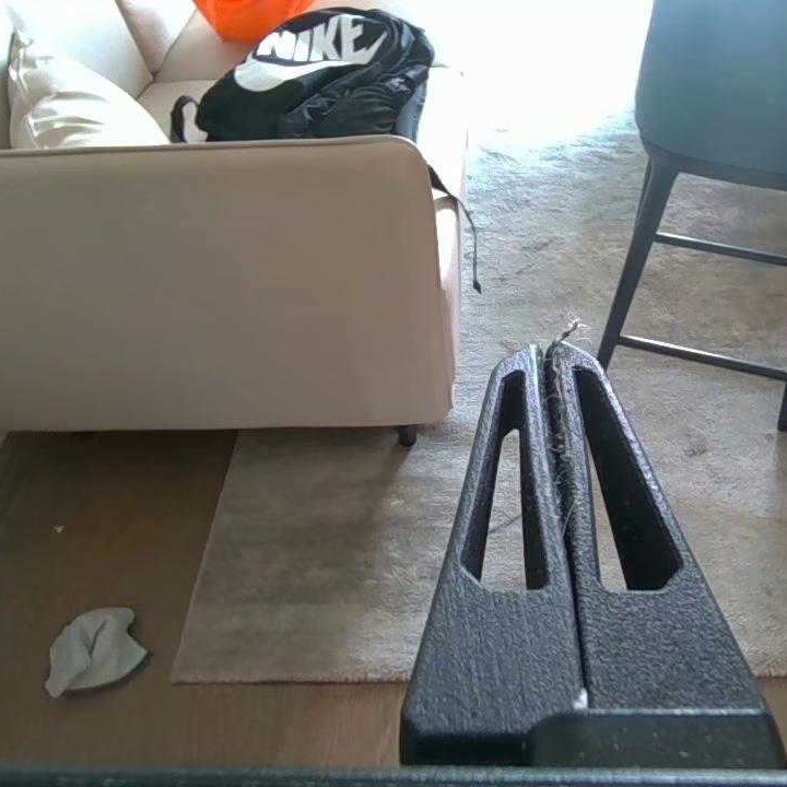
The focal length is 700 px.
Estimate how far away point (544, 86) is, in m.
2.22
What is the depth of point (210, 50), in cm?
153.0
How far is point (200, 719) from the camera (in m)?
1.06
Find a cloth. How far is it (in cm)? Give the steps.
Position in the image: (94, 650)
Endpoints: (76, 617), (103, 687)
Span in the image = √((103 - 76)² + (687 - 617)²) = 75 px
Actual span ≈ 11.9 cm
Distance = focal length · actual span / span in the image = 700 · 11.9 / 75 = 111.1 cm
